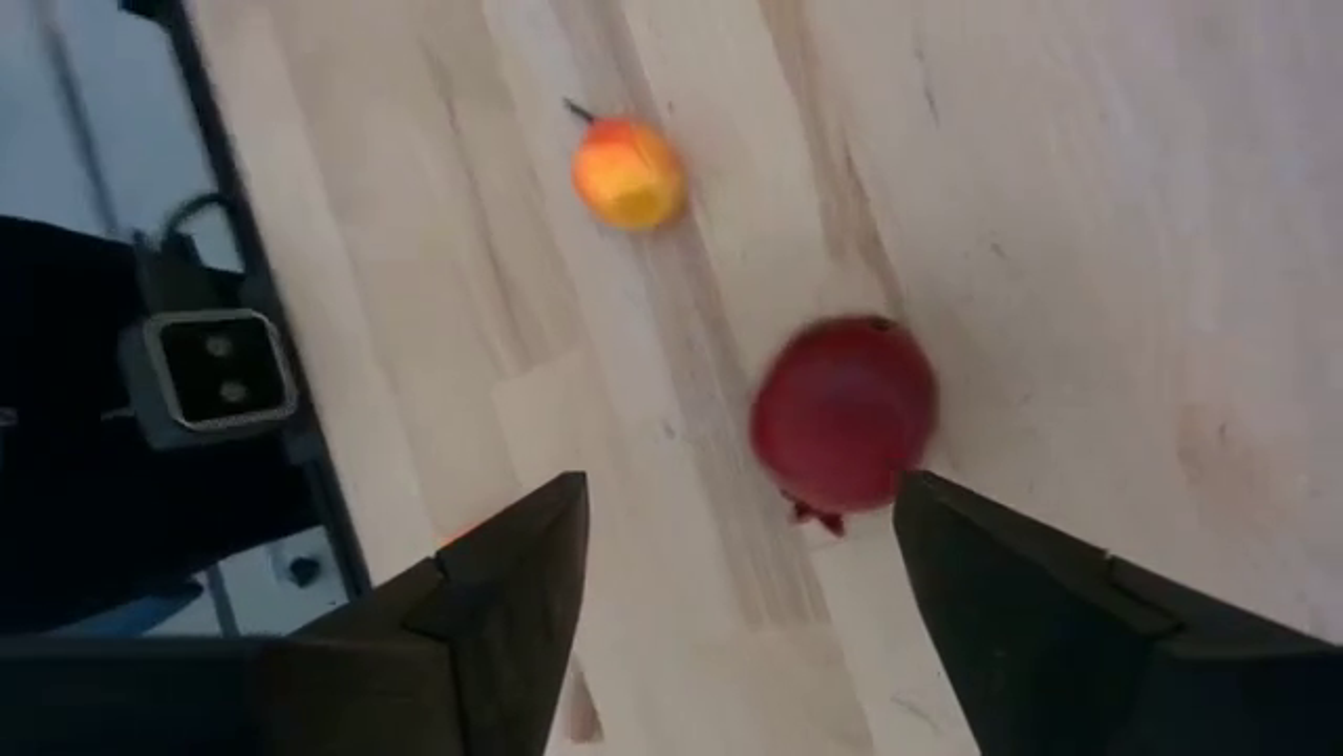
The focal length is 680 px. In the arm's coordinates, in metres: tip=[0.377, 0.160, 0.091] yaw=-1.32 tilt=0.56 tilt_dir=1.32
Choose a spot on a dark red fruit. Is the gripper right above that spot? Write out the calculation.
Dark red fruit: at (846, 400)
Spot straight below the gripper: (821, 448)
Gap right in the image ≈ 0.005 m
Gap up in the image ≈ 0.011 m
Image right, in the arm's axes = (cos(yaw), sin(yaw)) = (cos(-1.32), sin(-1.32)) = (0.248, -0.969)
Image up, in the arm's axes = (-sin(yaw), cos(yaw)) = (0.969, 0.248)
Move = gap right · image right + gap up · image up = 0.005 · (0.248, -0.969) + 0.011 · (0.969, 0.248) = (0.012, -0.002) m
Target = tip + move = (0.377, 0.160) + (0.012, -0.002) = (0.389, 0.158) m
Length of the move = √(0.012² + (-0.002)²) = 0.012 m
Lined up (within 0.02 m)? 0.012 < 0.02, so yes
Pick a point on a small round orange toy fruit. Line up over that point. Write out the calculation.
Small round orange toy fruit: at (626, 166)
Spot straight below the gripper: (821, 448)
Gap right in the image ≈ -0.057 m
Gap up in the image ≈ 0.068 m
Image right, in the arm's axes = (cos(yaw), sin(yaw)) = (cos(-1.32), sin(-1.32)) = (0.248, -0.969)
Image up, in the arm's axes = (-sin(yaw), cos(yaw)) = (0.969, 0.248)
Move = gap right · image right + gap up · image up = -0.057 · (0.248, -0.969) + 0.068 · (0.969, 0.248) = (0.052, 0.072) m
Target = tip + move = (0.377, 0.160) + (0.052, 0.072) = (0.429, 0.232) m
Length of the move = √(0.052² + 0.072²) = 0.089 m
Lined up before moving (within 0.02 m)? 0.089 ≥ 0.02, so no
